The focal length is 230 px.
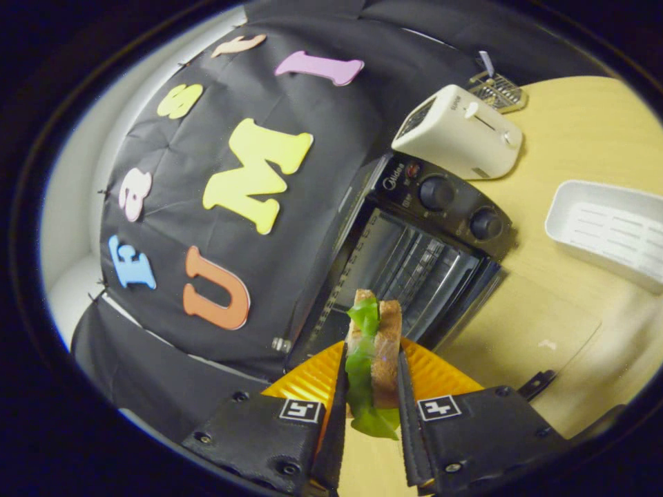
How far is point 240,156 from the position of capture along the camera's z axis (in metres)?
0.594

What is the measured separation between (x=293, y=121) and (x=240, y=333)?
835 millimetres

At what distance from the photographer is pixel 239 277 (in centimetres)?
67.1

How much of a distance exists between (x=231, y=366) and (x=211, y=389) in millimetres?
291

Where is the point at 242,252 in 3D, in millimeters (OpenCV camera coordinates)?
(-281, 12, 653)

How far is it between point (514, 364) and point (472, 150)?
31.1 cm

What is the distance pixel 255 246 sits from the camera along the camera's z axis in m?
0.648

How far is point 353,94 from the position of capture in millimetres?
494

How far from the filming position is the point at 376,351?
11.3 cm

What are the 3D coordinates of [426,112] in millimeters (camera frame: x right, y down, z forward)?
(149, -265, 280)

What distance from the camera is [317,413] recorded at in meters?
0.056

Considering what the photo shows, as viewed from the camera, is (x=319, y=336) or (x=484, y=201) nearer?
(x=484, y=201)

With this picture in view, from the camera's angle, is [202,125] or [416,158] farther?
[202,125]

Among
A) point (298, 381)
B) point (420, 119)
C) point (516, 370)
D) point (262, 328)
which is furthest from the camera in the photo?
point (262, 328)

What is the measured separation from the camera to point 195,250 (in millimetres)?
659

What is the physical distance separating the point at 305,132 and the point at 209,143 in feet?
1.127

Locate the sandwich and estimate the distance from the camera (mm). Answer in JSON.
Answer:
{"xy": [373, 352], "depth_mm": 112}

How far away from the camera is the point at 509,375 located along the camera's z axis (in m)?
0.130
